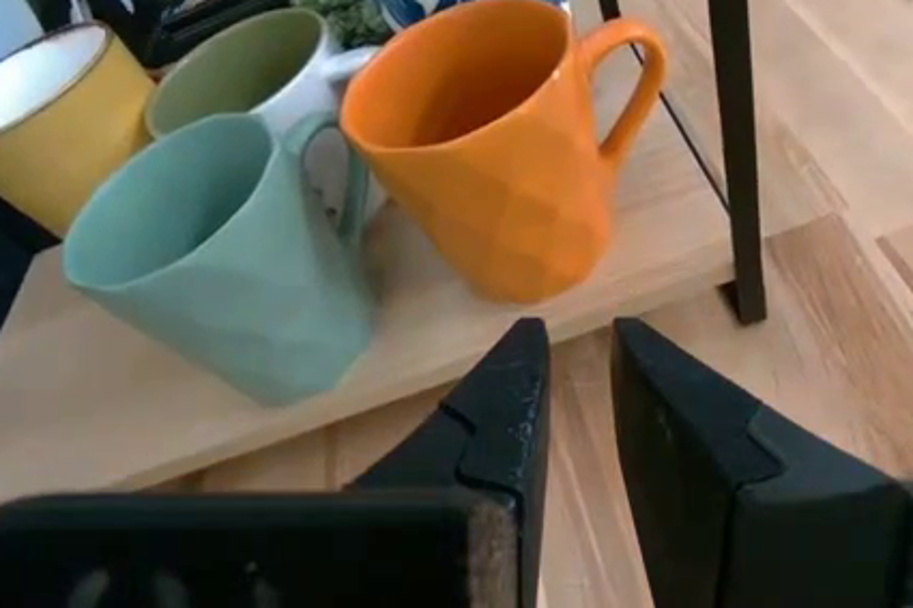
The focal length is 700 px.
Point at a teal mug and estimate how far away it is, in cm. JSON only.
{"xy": [211, 256], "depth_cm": 22.6}
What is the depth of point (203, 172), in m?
0.28
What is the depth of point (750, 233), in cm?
26.0
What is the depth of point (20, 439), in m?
0.34
